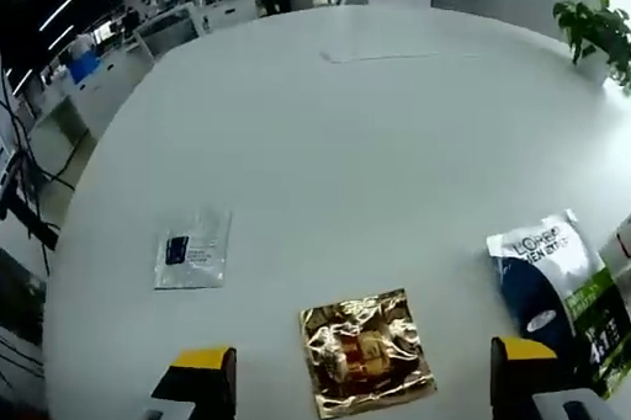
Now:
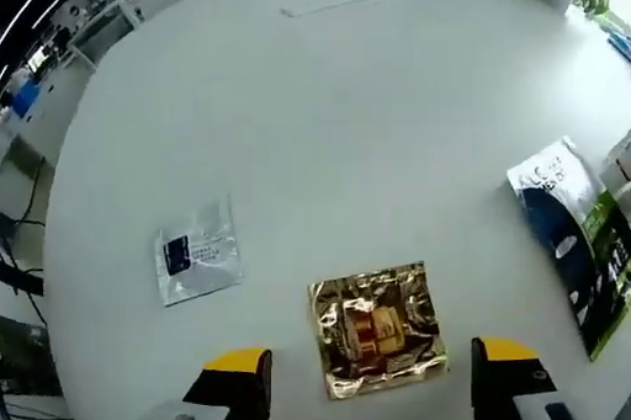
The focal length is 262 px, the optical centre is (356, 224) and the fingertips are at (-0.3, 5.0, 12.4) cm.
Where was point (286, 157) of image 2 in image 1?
[289, 189]
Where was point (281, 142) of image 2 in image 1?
[290, 176]
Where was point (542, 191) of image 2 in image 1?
[526, 262]
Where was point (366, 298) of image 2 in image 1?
[352, 323]
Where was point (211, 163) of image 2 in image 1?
[226, 181]
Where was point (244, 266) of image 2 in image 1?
[228, 274]
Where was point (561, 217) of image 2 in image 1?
[541, 290]
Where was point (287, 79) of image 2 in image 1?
[314, 120]
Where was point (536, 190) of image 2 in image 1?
[519, 260]
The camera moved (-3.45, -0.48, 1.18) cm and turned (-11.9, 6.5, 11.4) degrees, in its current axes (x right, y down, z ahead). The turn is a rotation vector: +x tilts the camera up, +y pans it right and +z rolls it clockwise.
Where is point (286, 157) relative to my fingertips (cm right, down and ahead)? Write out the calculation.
Same point in image 1: (289, 189)
Lens distortion: small
With the camera's turn undone = (289, 189) rotated by (11.9, -6.5, -11.4) degrees = (240, 148)
Shift in x = 240 − 286 = -46 px
Pixels from centre = 240 − 356 = -116 px
Depth = (focal length × move right − pixels from centre × move ahead) ÷ shift = (262 × (-3.45) − (-116) × 1.18) ÷ (-46) = (-903.9 − (-136.88)) ÷ (-46) = -767.02 ÷ (-46) = 16.7 cm
Right of the camera ≈ -4.7 cm
Down from the camera ≈ -4.5 cm
From the fingertips = (right, down, depth) − fingertips = (-4.7, -4.5, 16.7) − (-0.3, 5.0, 12.4) = (-4.4, -9.5, 4.3) cm
Is that point where the fingertips would close? no
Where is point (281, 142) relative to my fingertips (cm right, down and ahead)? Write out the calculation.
Same point in image 1: (290, 176)
Lens distortion: small
With the camera's turn undone = (290, 176) rotated by (11.9, -6.5, -11.4) degrees = (238, 133)
Shift in x = 238 − 281 = -43 px
Pixels from centre = 238 − 356 = -118 px
Depth = (focal length × move right − pixels from centre × move ahead) ÷ shift = (262 × (-3.45) − (-118) × 1.18) ÷ (-43) = (-903.9 − (-139.24)) ÷ (-43) = -764.66 ÷ (-43) = 17.8 cm
Right of the camera ≈ -5.5 cm
Down from the camera ≈ -5.9 cm
From the fingertips = (right, down, depth) − fingertips = (-5.5, -5.9, 17.8) − (-0.3, 5.0, 12.4) = (-5.2, -10.9, 5.4) cm
Is that point where the fingertips would close? no
